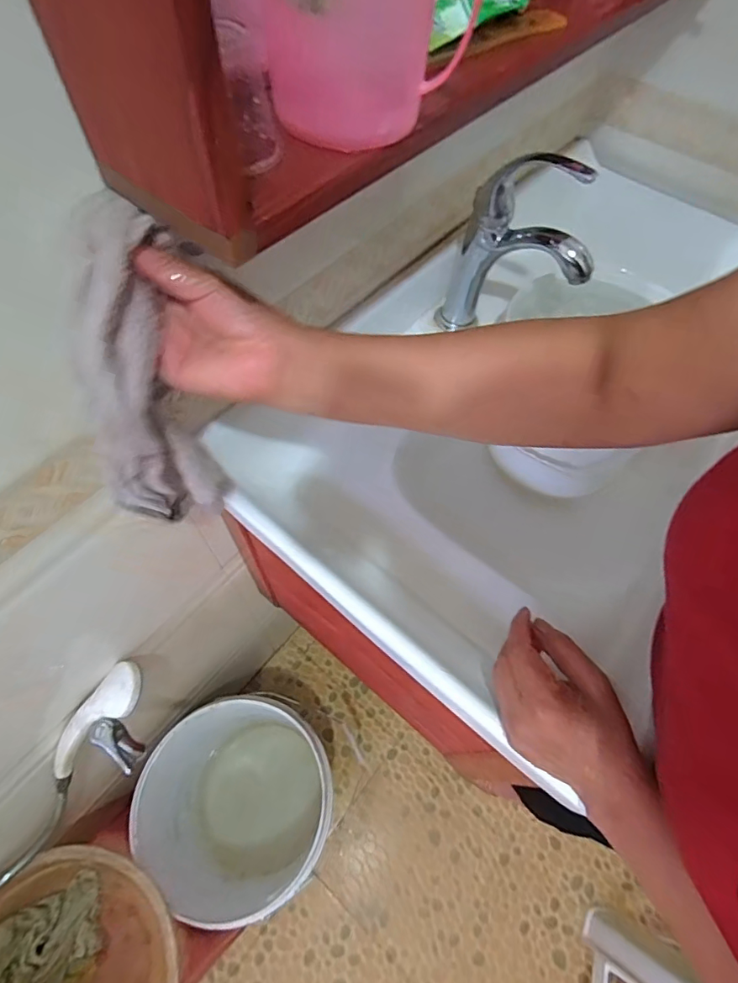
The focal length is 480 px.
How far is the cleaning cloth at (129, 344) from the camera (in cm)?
33.7
